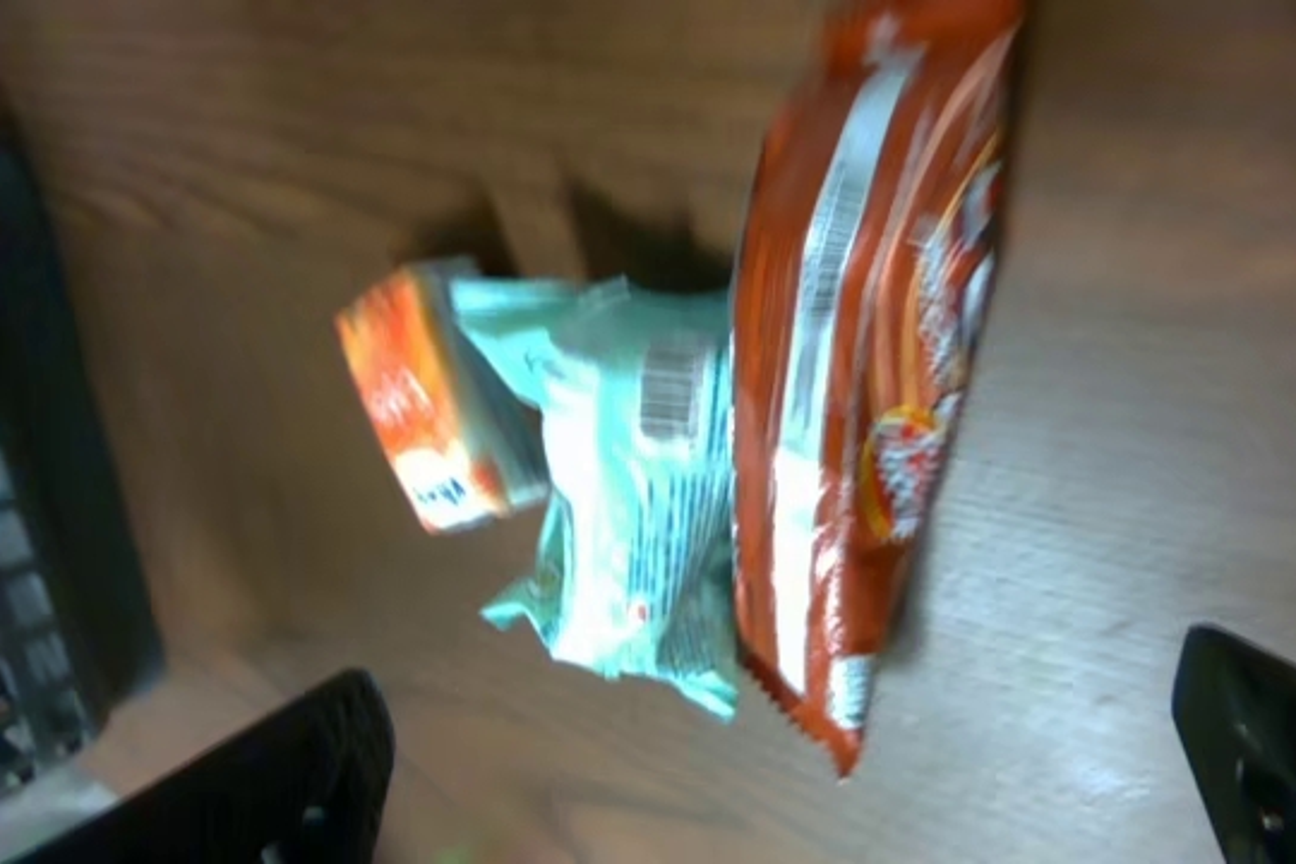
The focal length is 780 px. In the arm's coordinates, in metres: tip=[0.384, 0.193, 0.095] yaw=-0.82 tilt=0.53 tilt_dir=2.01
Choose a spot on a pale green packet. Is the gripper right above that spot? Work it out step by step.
Pale green packet: pixel (608, 351)
Spot straight below the gripper: (976, 475)
Gap right in the picture ≈ -0.075 m
Gap up in the picture ≈ 0.029 m
Picture right, in the arm's axes = (cos(yaw), sin(yaw)) = (cos(-0.82), sin(-0.82)) = (0.682, -0.731)
Picture up, in the arm's axes = (-sin(yaw), cos(yaw)) = (0.731, 0.682)
Move = gap right × picture right + gap up × picture up = -0.075 × (0.682, -0.731) + 0.029 × (0.731, 0.682) = (-0.030, 0.075) m
New position = tip + move = (0.384, 0.193) + (-0.030, 0.075) = (0.354, 0.268) m
Length of the move = √((-0.030)² + 0.075²) = 0.081 m
Lined up (within 0.02 m)? 0.081 ≥ 0.02, so no
